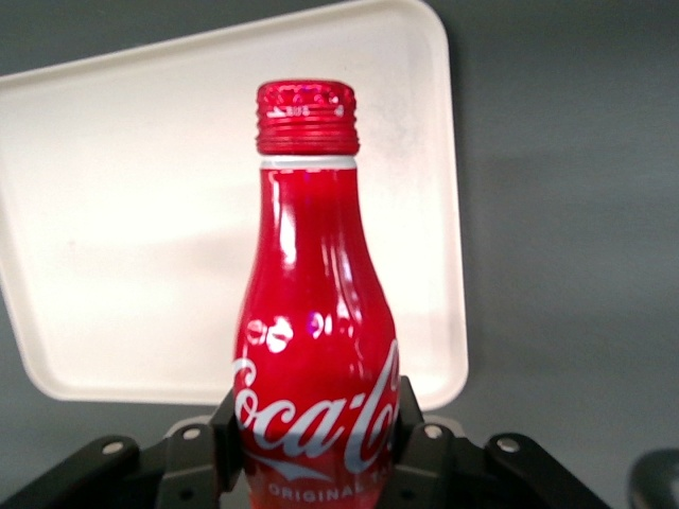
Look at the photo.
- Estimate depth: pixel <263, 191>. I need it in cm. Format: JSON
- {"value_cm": 11.3}
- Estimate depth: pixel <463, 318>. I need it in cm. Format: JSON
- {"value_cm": 28.2}
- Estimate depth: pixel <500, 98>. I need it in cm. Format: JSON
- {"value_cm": 25.4}
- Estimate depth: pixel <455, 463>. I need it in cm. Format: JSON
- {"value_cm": 9.7}
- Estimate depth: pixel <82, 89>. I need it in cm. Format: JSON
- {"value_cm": 31.0}
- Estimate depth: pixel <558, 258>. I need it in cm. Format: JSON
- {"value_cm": 26.4}
